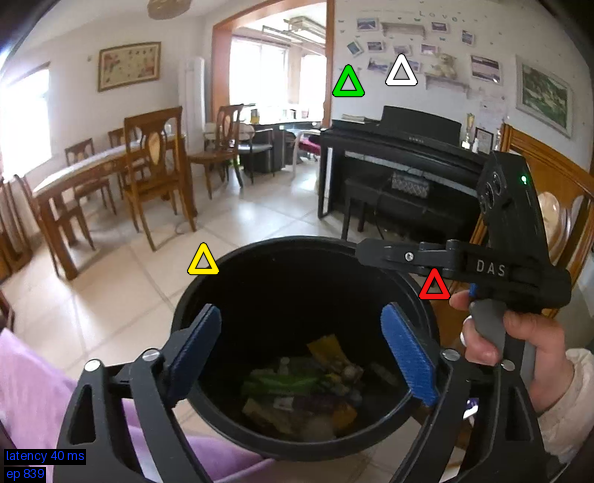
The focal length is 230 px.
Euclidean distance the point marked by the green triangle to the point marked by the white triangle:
1.8 feet
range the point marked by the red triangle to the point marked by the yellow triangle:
5.5 feet
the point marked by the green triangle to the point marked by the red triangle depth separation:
1.2 feet
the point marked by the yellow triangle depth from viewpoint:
5.2 feet
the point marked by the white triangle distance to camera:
4.6 feet
